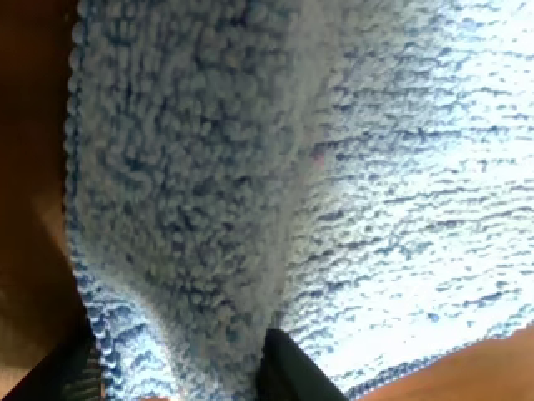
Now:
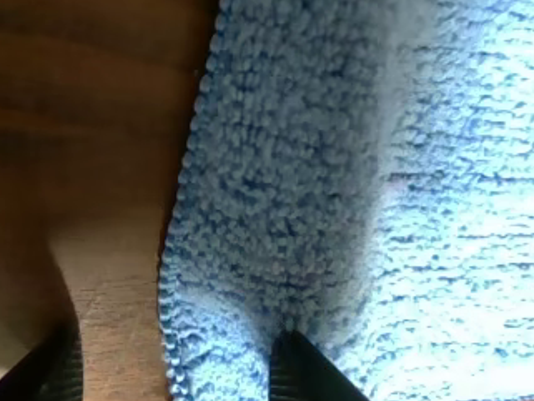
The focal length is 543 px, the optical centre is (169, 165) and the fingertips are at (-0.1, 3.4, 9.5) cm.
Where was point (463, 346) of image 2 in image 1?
[399, 319]
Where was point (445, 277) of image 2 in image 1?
[380, 248]
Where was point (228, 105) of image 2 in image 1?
[101, 63]
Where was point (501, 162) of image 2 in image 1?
[426, 116]
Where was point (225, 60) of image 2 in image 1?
[98, 3]
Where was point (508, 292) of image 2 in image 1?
[439, 253]
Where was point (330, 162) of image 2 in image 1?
[234, 138]
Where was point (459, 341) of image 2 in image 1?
[397, 316]
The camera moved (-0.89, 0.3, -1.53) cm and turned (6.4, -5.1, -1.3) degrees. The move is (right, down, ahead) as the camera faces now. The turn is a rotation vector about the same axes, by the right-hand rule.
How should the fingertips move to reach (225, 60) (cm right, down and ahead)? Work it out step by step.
In image 1: (98, 3)
Lens distortion: small
Without the rotation = (98, 3) rotated by (-6.4, 5.1, 1.3) degrees = (151, 67)
Shift in x = 151 - 225 = -74 px
Pixels from centre = 151 - 169 = -18 px
Depth = (focal length * move right - pixels from centre * move ahead) / shift = (543 * (-0.89) - (-18) * (-1.53)) / (-74) = (-483.27 - 27.54) / (-74) = -510.81 / (-74) = 6.9 cm
Right of the camera = (x - centre x) * depth / focal length = (225 - 169) * 6.9 / 543 = 0.7 cm
Down from the camera = (y - centre y) * depth / focal length = (60 - 165) * 6.9 / 543 = -1.3 cm
From the fingertips = (right, down, depth) - fingertips = (0.7, -1.3, 6.9) - (-0.1, 3.4, 9.5) = (0.8, -4.7, -2.6) cm
Is that point where the fingertips would close? no
